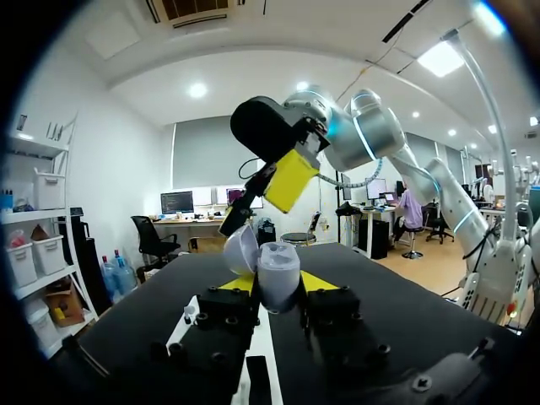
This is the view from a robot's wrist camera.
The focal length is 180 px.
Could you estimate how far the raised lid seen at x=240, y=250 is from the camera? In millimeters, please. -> 113 mm
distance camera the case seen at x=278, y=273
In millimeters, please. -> 104 mm
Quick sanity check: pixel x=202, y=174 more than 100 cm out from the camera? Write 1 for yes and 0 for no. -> 1
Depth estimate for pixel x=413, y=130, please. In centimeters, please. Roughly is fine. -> 300 cm
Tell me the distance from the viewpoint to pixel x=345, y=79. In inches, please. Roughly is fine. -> 70 in
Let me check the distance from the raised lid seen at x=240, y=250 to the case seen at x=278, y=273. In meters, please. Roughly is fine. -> 0.03 m
